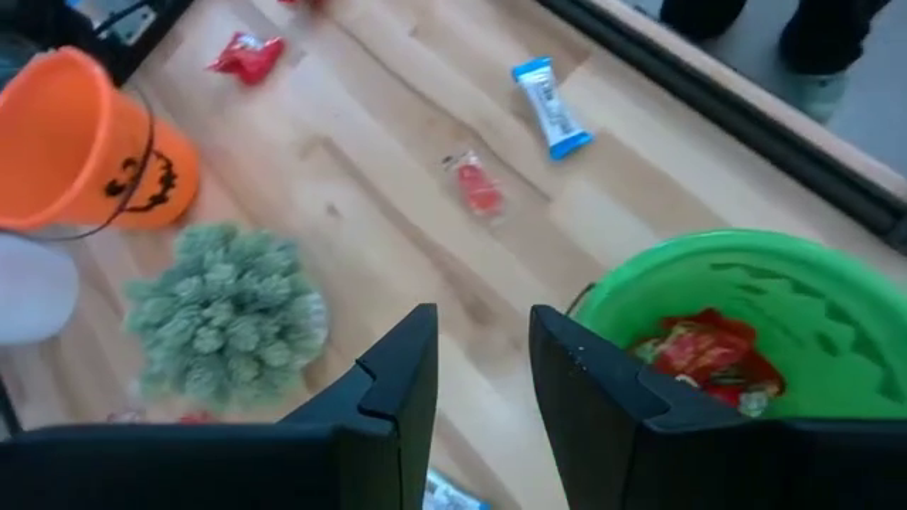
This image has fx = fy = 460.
* **the green bucket at [737, 306] left/right from fingers (cm; count right as positive):** 17.5
* **forward gap from the fingertips along the gripper's axis to the green bucket at [737, 306] (cm):** 17.1
